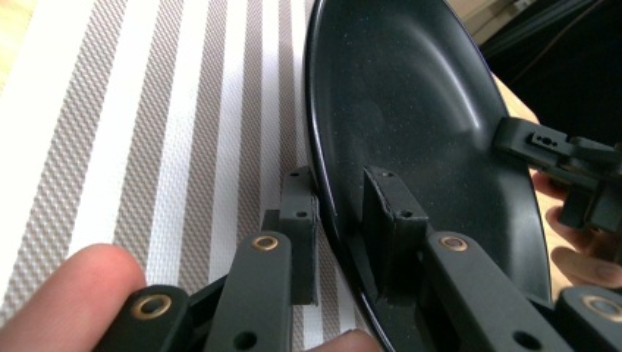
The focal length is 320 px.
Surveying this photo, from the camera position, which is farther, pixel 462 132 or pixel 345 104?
pixel 462 132

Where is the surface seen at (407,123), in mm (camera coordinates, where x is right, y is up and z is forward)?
(54, 30, 181)

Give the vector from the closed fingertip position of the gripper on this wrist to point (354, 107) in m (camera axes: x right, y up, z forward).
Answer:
(0.010, 0.039, 0.035)

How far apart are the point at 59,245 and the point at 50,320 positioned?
5.9cm

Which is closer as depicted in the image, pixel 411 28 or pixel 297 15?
pixel 411 28

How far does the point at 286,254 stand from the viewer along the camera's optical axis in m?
0.067

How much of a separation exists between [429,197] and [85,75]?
0.166m

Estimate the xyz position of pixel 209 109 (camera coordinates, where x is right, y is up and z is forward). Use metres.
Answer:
(-0.047, 0.031, 0.146)

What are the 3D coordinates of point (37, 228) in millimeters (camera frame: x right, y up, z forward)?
(-81, -15, 94)

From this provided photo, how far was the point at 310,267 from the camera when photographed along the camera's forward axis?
78mm

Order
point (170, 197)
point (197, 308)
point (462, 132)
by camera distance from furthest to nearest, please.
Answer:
1. point (462, 132)
2. point (170, 197)
3. point (197, 308)

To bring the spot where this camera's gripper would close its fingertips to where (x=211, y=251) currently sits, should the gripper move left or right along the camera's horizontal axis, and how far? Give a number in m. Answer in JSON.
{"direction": "left", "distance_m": 0.049}

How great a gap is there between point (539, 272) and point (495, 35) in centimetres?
139.9

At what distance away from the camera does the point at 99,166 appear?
0.109 meters

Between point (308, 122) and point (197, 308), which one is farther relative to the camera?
point (308, 122)

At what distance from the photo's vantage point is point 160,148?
12.5 cm

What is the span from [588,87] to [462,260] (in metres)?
1.493

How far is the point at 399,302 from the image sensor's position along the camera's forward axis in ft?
0.264

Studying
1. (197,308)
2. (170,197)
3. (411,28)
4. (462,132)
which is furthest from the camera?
(462,132)

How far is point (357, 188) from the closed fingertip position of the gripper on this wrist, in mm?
15

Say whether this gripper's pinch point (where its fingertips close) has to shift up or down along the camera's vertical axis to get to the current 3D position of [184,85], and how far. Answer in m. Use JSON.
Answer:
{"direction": "up", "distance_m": 0.048}

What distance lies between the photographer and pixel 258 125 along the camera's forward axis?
16.2 cm

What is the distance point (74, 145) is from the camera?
0.106 meters

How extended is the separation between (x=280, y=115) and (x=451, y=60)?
0.410ft

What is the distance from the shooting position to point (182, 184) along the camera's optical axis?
127mm

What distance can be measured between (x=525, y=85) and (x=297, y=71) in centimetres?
142.3

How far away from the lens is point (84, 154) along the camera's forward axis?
0.108 meters
